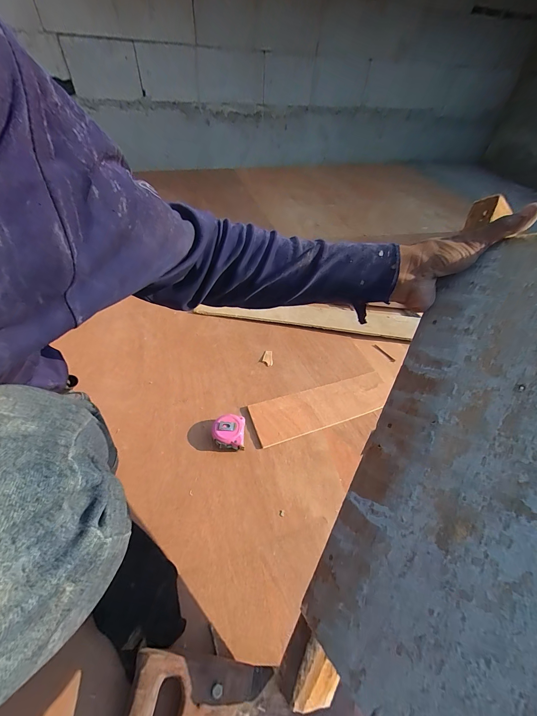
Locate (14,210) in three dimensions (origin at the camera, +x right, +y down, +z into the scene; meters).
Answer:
(-0.115, -0.067, 0.129)

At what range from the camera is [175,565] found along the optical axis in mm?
449

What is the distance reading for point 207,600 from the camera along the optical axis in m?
0.42

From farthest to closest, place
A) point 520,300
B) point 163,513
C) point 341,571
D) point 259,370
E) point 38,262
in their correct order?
point 259,370 → point 163,513 → point 341,571 → point 520,300 → point 38,262

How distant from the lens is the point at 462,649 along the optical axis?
214mm

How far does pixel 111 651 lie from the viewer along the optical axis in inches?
14.80

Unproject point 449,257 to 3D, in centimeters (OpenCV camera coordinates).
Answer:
(19.0, -10.5, 29.9)

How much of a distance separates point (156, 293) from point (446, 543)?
362 millimetres

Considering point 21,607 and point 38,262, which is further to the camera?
point 38,262

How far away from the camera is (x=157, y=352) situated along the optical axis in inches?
28.95

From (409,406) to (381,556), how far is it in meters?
0.15

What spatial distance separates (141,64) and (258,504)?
5.713 feet

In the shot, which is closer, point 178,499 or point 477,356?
point 477,356

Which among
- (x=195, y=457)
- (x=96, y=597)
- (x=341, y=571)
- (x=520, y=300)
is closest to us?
(x=96, y=597)

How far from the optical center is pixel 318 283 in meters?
0.32

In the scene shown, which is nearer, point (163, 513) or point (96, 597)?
point (96, 597)

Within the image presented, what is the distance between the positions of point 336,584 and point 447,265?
35.7cm

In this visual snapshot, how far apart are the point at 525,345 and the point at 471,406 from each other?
0.225ft

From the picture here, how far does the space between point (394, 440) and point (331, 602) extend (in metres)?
0.18

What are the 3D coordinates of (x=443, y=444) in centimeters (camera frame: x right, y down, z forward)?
(16.8, 8.3, 27.4)

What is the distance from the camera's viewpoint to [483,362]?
10.76 inches

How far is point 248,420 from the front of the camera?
0.62 metres

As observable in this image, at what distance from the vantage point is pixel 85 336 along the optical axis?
29.12 inches
